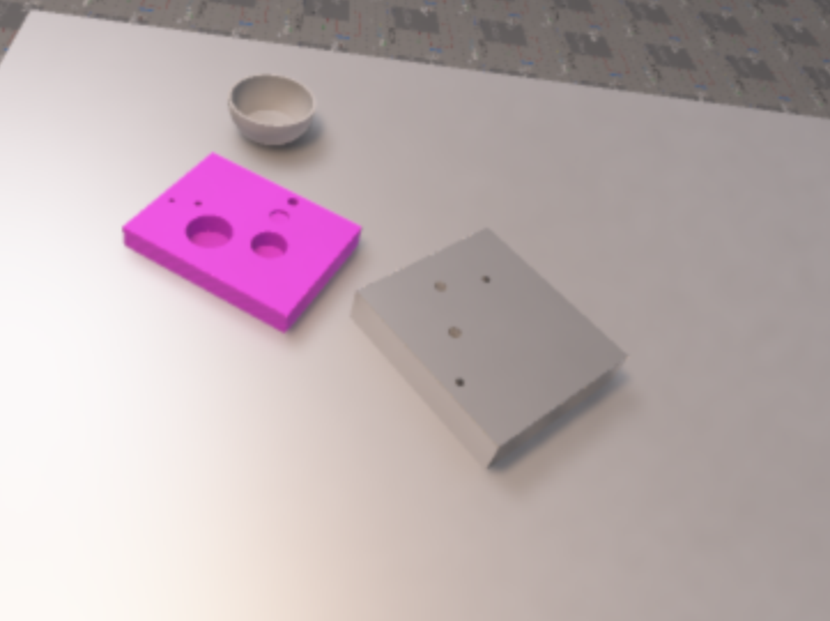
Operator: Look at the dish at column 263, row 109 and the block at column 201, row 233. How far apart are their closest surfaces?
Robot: 41 millimetres
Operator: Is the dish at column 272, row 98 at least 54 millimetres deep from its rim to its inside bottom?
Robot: No
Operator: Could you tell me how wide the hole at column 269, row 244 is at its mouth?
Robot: 28 millimetres
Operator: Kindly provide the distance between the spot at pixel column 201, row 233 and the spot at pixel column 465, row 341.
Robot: 219 millimetres
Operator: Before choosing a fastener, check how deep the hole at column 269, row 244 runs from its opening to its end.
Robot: 16 millimetres
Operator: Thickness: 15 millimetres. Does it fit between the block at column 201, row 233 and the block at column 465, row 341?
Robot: Yes
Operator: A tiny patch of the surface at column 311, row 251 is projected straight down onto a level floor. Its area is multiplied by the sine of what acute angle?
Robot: 90 deg
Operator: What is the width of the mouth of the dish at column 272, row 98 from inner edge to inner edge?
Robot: 72 millimetres
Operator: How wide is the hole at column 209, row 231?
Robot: 35 millimetres
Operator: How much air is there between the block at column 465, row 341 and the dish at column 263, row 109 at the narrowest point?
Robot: 173 millimetres
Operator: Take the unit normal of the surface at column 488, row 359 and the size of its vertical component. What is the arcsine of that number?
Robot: 90 deg
